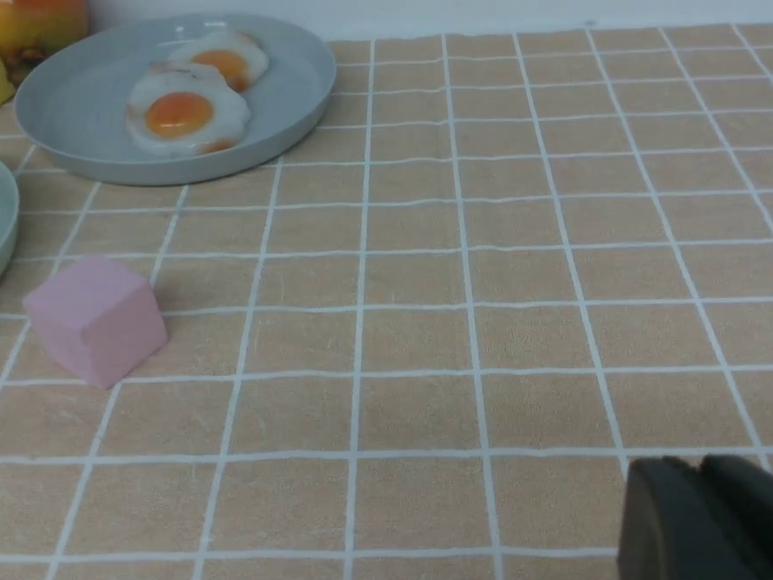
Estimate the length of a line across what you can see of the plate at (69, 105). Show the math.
Physical size ≈ 18.2 cm
Opposite edges: (18, 124), (335, 77)
Apparent size = sqrt((335 - 18)^2 + (124 - 77)^2) = 320 px
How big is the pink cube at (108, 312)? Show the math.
Physical size ≈ 5.2 cm
Opposite edges: (48, 355), (149, 283)
Apparent size = sqrt((149 - 48)^2 + (355 - 283)^2) = 124 px
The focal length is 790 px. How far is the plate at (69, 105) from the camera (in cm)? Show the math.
Depth = focal length * physical size / apparent size = 790 * 18.2 / 320 = 44.9 cm
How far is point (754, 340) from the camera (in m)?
0.317
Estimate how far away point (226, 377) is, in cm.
31.7
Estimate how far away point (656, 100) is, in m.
0.462
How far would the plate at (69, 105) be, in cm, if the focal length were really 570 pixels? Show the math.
Depth = focal length * physical size / apparent size = 570 * 18.2 / 320 = 32.4 cm
